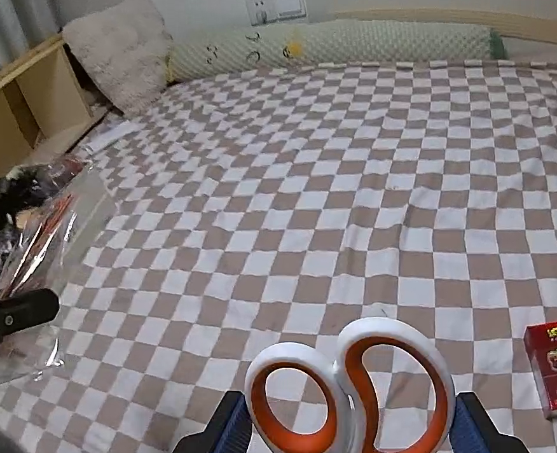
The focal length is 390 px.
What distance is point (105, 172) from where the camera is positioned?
30.59 inches

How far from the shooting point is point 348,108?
71.9cm

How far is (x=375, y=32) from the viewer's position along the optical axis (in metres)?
0.863

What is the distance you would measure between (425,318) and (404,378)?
0.225 feet

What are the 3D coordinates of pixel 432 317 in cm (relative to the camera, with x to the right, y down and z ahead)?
(14.8, 8.6, 35.1)

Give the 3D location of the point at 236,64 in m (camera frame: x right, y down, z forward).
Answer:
(-0.127, -0.437, 0.994)

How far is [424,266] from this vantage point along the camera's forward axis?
1.310 ft

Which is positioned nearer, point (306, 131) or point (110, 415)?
point (110, 415)

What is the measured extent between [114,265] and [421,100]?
0.605 meters

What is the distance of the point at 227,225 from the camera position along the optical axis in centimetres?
54.2

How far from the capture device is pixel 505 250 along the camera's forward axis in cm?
38.5

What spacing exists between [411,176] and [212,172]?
1.074ft

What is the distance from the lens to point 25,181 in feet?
1.919

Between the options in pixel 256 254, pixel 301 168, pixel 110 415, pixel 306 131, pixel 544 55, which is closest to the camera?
pixel 110 415

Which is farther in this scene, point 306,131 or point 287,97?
point 287,97

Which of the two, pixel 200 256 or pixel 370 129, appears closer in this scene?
pixel 200 256

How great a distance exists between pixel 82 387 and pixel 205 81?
0.835 metres

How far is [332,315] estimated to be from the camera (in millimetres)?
385

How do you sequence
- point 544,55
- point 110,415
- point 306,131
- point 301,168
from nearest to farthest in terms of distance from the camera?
point 110,415 → point 301,168 → point 306,131 → point 544,55

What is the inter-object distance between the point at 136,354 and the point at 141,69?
32.45 inches

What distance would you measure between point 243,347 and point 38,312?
0.238m

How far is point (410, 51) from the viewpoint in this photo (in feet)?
2.725

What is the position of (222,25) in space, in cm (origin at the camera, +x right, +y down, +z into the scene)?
(-19.1, -60.7, 107.0)
